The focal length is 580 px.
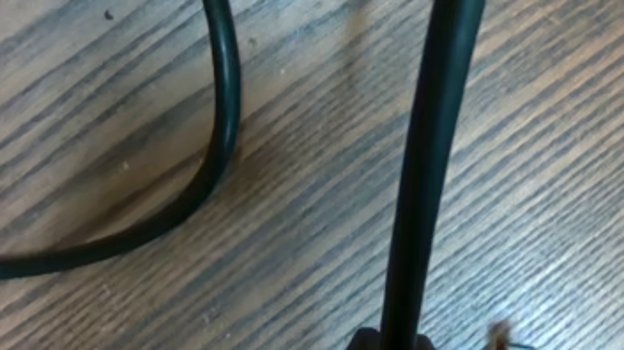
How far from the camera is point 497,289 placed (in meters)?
0.148

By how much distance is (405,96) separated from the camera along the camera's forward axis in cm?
13.8

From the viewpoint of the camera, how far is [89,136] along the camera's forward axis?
0.136m

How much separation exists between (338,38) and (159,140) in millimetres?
47

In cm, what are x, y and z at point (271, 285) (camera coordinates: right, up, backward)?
(-0.9, -2.7, -14.4)

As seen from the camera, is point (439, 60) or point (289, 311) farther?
point (289, 311)

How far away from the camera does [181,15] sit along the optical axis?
0.432ft

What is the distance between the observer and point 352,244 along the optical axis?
143mm

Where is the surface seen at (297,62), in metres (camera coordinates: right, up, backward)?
(-0.003, 0.026, -0.135)

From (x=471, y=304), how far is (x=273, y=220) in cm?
5.7

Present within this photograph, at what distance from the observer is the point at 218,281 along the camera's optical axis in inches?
5.63

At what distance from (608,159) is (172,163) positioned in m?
0.111

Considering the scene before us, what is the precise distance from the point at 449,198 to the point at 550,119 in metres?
0.033

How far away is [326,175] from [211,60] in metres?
0.037

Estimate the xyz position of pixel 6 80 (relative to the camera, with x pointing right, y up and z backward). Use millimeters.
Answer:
(-64, 20, -133)

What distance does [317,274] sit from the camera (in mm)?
144

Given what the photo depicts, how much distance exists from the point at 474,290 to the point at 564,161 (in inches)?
1.63

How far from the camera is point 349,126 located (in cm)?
13.8

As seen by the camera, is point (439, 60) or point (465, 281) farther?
point (465, 281)

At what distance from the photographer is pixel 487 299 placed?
0.148 metres
